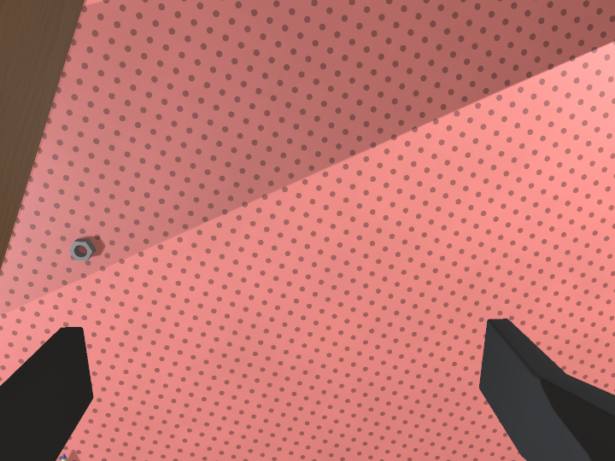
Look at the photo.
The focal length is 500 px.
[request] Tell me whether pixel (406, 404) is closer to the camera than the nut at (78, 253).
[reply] No
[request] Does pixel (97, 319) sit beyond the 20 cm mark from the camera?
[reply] Yes
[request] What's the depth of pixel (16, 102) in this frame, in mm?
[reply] 948 mm
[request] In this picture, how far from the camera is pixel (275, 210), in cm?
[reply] 32.6 cm
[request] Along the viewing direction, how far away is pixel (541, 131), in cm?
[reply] 32.0 cm
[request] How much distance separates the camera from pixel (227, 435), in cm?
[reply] 37.5 cm
